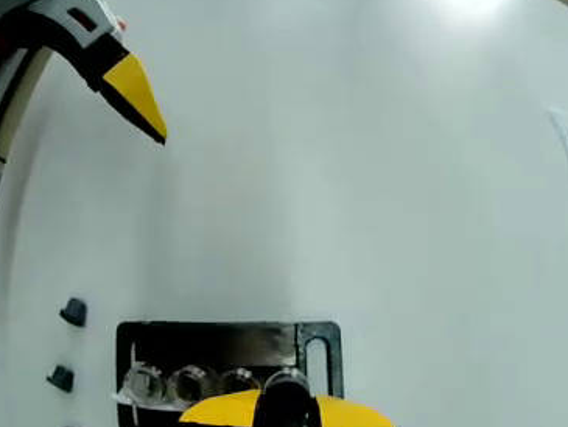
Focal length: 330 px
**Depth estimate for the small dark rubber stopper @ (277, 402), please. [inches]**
Approximately 4.5 in.

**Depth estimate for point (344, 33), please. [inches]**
Approximately 11.7 in.

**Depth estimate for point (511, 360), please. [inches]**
Approximately 7.2 in.

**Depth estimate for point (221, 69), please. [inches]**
Approximately 10.6 in.

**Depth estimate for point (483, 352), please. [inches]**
Approximately 7.3 in.

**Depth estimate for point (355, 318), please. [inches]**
Approximately 7.6 in.

